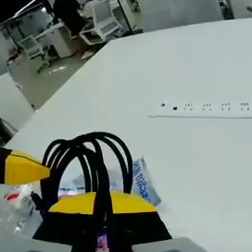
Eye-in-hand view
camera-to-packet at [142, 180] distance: 29.9 cm
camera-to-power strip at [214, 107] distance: 38.2 cm
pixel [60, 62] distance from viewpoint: 402.9 cm
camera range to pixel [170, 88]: 48.9 cm
